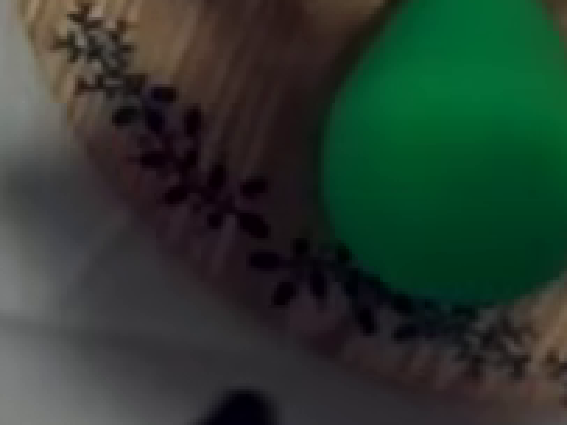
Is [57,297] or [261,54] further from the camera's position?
[57,297]

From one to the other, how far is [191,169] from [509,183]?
0.09 m

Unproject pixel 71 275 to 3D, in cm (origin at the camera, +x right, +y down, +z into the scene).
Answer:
(-6.0, 1.7, 30.1)

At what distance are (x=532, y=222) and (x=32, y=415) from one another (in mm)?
166

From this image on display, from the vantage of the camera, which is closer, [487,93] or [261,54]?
[487,93]

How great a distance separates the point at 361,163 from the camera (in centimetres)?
22.7

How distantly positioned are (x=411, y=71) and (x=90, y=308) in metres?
0.13

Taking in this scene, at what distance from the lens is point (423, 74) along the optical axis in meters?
0.22

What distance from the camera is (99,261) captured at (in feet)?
0.98

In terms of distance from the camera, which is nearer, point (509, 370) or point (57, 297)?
point (509, 370)

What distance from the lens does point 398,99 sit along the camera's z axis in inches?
8.71

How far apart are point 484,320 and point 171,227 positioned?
84mm

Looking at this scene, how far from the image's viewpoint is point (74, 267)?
300mm

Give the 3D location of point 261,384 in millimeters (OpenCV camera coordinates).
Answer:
(-7, 47, 296)

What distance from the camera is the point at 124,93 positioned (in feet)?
0.92

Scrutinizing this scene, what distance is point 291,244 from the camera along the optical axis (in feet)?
0.92

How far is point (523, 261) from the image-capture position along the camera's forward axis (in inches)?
8.93

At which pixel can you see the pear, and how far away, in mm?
[467, 143], 219 mm
